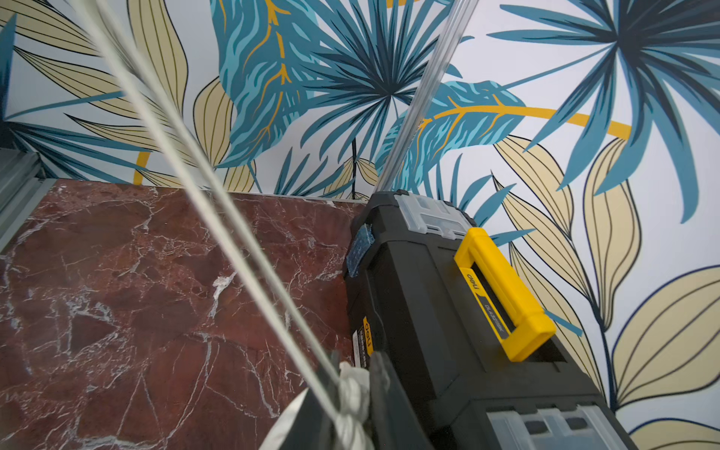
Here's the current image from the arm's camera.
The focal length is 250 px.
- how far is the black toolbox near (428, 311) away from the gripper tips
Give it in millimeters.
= 175
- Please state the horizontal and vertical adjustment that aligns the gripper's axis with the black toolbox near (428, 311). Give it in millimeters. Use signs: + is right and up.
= (73, -99)
